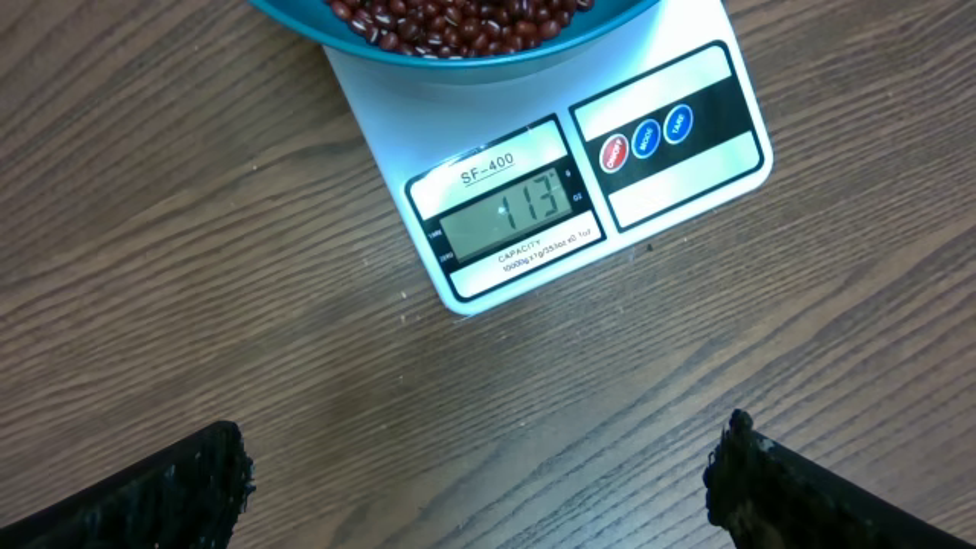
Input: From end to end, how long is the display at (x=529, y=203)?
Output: Looks like 52 mm.
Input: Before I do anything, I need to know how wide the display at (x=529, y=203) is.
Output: I'd estimate 19 mm.
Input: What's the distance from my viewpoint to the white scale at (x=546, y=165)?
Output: It's about 203 mm away.
